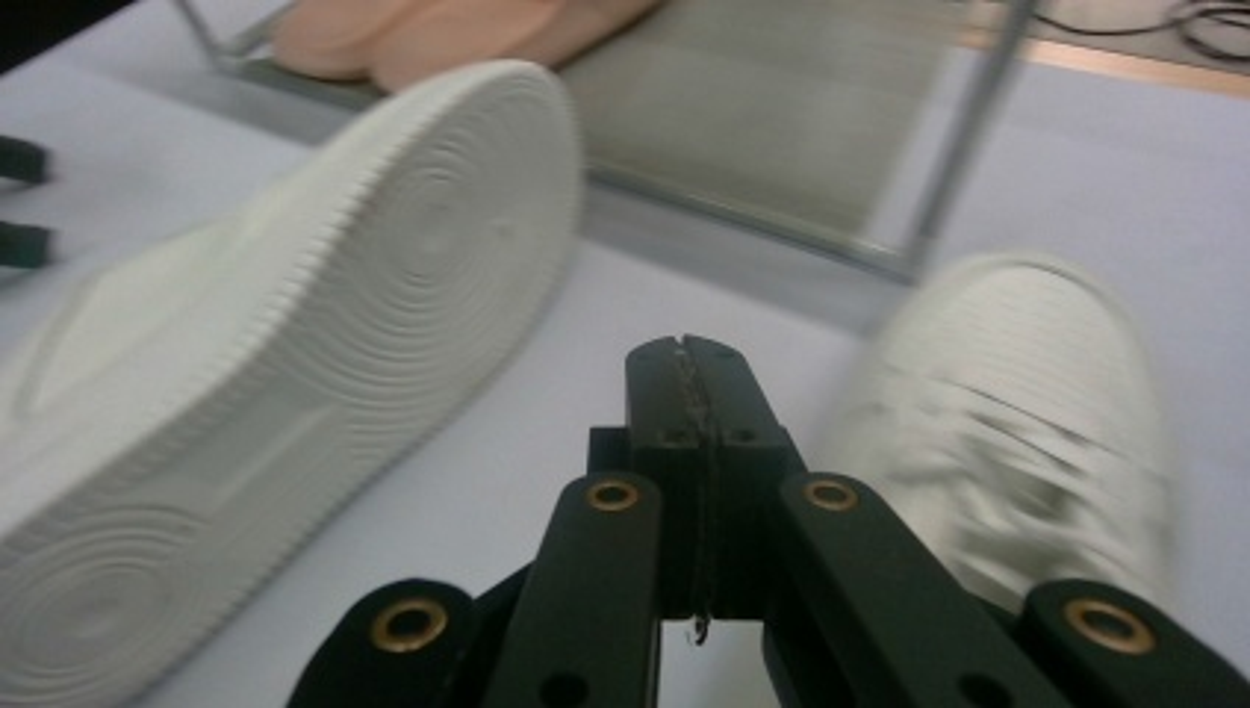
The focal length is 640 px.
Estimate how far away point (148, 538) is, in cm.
18.5
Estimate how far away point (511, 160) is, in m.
0.240
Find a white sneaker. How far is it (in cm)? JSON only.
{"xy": [255, 361], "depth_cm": 18.8}
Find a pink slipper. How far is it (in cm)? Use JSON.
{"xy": [452, 36], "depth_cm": 38.2}
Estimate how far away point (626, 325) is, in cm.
28.9
